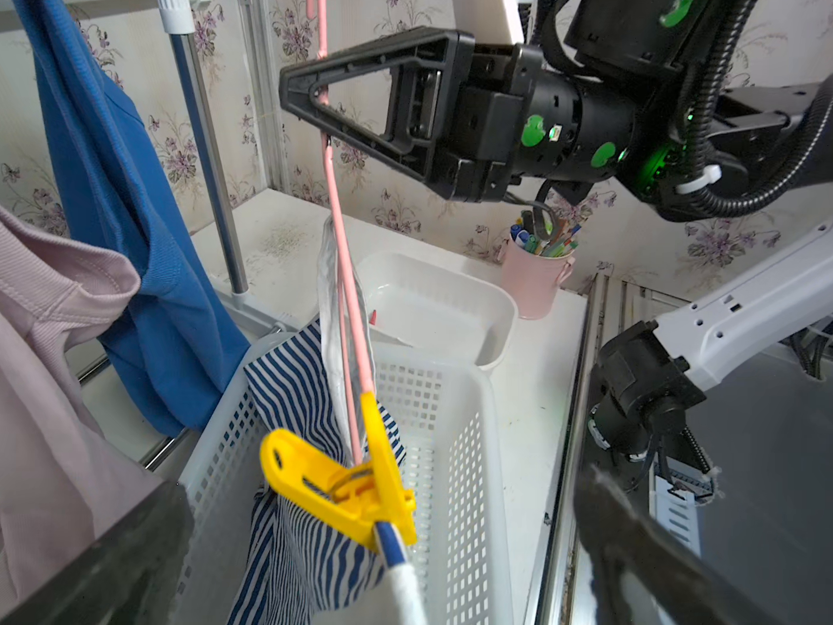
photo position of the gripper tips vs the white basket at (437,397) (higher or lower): lower
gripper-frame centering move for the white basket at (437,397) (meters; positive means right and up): +0.06, -0.22
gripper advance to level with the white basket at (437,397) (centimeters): 27
